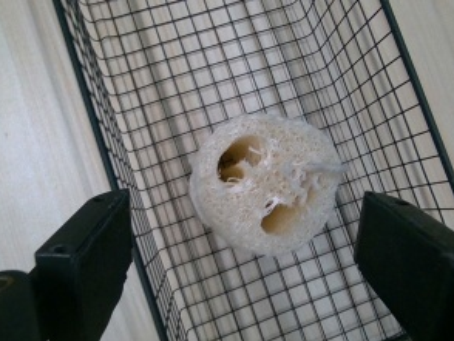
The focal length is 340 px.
* **the pale loofah slice at (266,185) depth:** 6 in
